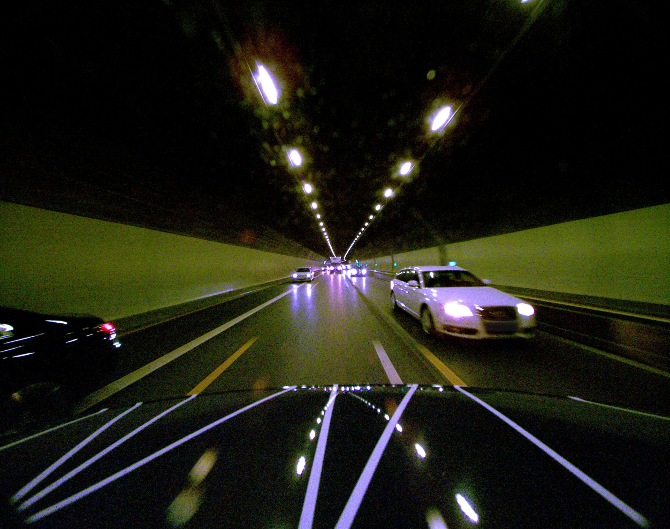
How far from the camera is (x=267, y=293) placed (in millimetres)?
15043

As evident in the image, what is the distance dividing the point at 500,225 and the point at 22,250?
18401 mm

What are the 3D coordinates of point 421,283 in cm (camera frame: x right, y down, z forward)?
(303, 57, 835)

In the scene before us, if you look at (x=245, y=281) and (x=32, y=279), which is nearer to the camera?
(x=32, y=279)

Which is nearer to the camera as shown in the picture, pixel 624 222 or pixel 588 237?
pixel 624 222

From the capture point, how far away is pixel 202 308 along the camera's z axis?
31.2 feet

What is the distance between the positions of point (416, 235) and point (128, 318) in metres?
24.6

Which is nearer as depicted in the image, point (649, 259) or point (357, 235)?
point (649, 259)

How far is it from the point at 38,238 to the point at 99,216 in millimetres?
1426

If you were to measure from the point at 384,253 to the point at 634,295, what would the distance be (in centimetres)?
4035

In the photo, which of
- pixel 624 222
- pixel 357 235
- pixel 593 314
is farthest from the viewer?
pixel 357 235

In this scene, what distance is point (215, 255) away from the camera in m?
13.5

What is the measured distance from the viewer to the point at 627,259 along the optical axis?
7.94 m

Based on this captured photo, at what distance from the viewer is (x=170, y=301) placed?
31.5 ft

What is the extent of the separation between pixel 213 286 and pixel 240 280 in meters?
3.72

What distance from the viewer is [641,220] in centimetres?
742

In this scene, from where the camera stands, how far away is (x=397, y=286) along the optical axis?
290 inches

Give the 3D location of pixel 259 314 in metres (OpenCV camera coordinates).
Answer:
(-2.73, 1.69, 8.36)

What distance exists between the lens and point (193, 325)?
7.04 metres

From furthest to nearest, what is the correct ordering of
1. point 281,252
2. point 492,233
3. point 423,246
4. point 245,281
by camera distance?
point 281,252 → point 423,246 → point 245,281 → point 492,233

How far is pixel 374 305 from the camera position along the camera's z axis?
30.3 ft

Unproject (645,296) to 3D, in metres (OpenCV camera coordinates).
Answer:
(9.65, 0.91, 7.35)

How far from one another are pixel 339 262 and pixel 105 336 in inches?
1719
